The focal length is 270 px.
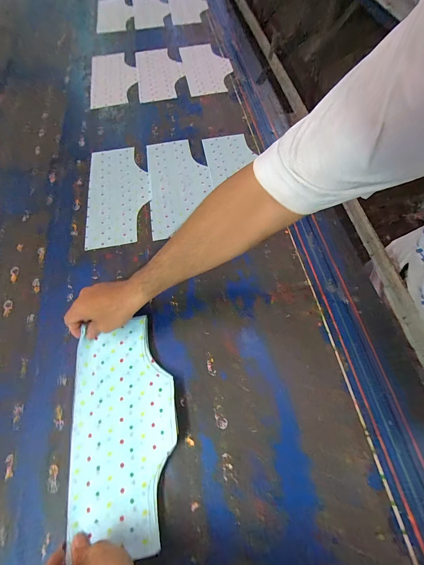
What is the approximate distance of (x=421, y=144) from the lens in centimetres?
22.1

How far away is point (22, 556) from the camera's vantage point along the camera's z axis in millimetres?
368

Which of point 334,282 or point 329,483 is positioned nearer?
point 329,483

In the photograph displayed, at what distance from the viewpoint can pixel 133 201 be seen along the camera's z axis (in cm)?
62.1

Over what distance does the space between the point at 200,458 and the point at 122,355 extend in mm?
196

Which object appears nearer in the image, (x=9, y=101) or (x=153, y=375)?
(x=153, y=375)

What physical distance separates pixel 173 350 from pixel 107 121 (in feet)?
2.248

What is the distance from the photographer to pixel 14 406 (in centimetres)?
44.5

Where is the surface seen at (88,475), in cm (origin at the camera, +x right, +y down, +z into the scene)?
(-17.4, 27.1, 38.5)

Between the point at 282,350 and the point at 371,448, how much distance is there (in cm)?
17.8

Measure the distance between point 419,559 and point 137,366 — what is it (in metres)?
0.442

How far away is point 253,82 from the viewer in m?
0.815

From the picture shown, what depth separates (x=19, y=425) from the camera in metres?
0.436

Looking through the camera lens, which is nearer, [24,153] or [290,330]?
[290,330]

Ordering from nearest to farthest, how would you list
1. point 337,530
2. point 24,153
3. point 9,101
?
point 337,530 → point 24,153 → point 9,101

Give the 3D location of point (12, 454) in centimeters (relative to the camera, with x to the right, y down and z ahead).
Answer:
(-30.4, 26.2, 41.9)

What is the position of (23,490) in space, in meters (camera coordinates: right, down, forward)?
(-0.274, 0.301, 0.401)

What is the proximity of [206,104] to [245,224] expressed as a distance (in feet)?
2.075

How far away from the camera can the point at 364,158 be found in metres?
0.227

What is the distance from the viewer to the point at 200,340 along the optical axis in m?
0.475

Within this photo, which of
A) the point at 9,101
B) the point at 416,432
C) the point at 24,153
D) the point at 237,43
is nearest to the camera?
the point at 416,432

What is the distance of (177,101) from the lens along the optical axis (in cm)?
77.3

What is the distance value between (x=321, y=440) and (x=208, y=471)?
0.563 ft
